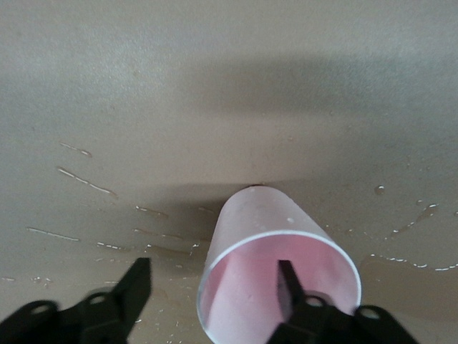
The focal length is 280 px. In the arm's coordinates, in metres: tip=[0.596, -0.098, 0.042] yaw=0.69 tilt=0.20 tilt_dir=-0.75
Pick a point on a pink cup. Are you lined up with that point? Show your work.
Pink cup: at (262, 229)
Going straight down, the gripper lands at: (213, 280)
Offset right in the picture ≈ 0.024 m
Offset up in the picture ≈ 0.050 m
Picture right, in the arm's axes = (cos(yaw), sin(yaw)) = (cos(0.69), sin(0.69)) = (0.771, 0.637)
Picture up, in the arm's axes = (-sin(yaw), cos(yaw)) = (-0.637, 0.771)
Move = offset right × picture right + offset up × picture up = 0.024 × (0.771, 0.637) + 0.050 × (-0.637, 0.771) = (-0.013, 0.054) m
Target = tip + move = (0.596, -0.098) + (-0.013, 0.054) = (0.583, -0.044) m
Distance to move = √((-0.013)² + 0.054²) = 0.056 m
Lined up (within 0.02 m)? 0.056 ≥ 0.02, so no
